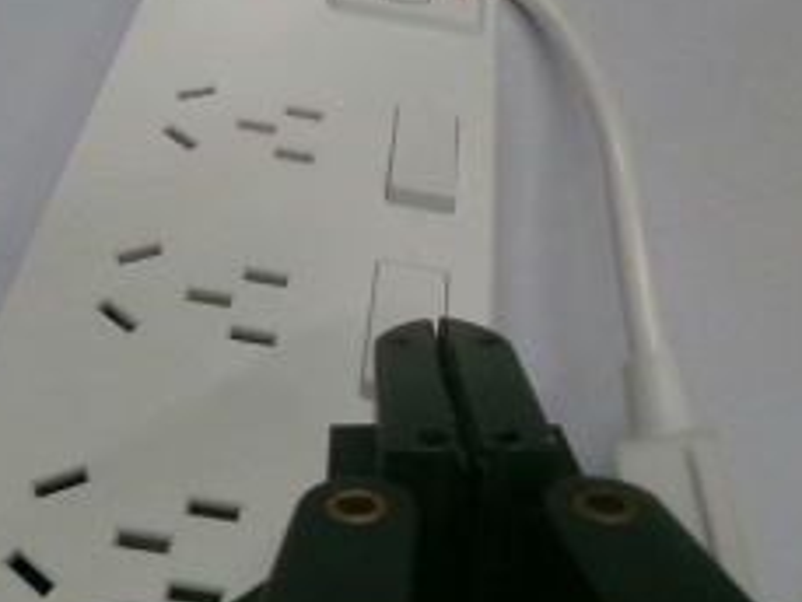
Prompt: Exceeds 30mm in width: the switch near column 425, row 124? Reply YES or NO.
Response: NO

